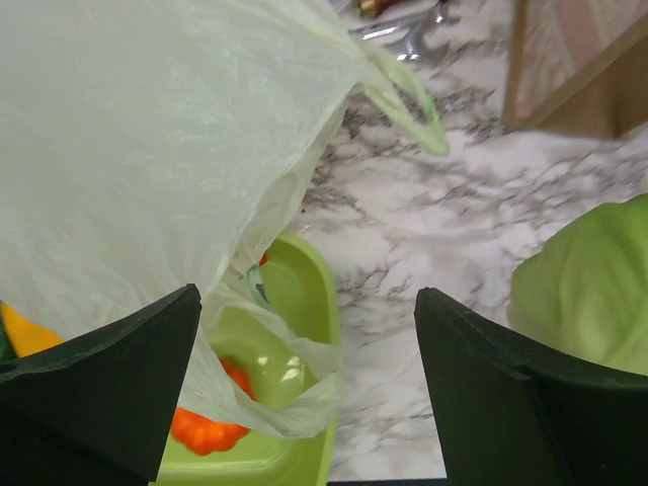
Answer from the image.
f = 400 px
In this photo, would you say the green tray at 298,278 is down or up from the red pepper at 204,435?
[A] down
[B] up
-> [B] up
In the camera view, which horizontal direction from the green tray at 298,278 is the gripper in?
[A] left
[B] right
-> [B] right
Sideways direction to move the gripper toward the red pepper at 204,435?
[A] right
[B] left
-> [B] left
